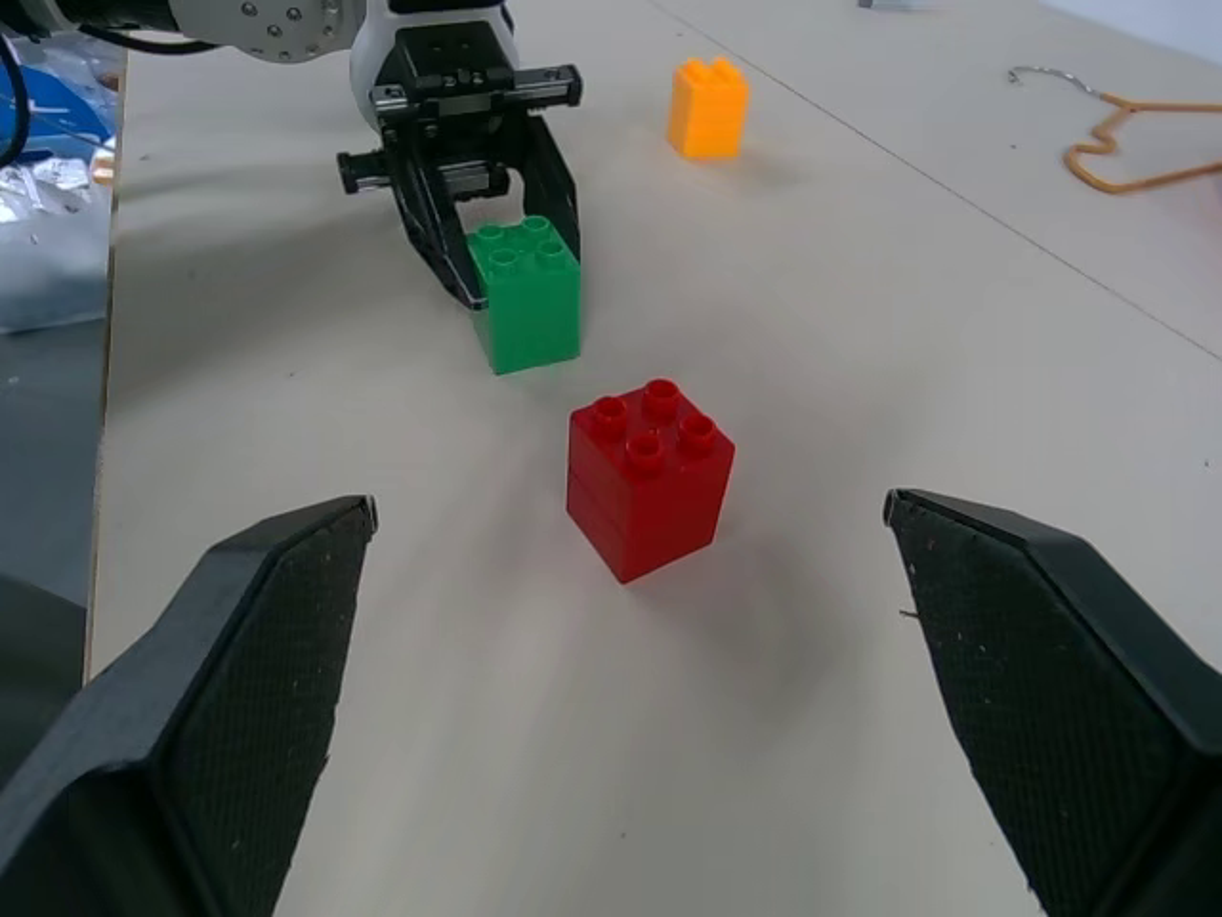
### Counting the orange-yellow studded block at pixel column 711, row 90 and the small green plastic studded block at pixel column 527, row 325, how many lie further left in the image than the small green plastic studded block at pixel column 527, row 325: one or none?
none

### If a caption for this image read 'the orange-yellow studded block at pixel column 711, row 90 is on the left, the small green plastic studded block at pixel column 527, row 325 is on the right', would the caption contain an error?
yes

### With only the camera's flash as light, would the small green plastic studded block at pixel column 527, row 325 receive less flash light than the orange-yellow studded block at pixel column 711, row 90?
no

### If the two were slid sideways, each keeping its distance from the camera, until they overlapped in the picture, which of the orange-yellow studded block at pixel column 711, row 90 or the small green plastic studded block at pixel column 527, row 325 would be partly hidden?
the orange-yellow studded block

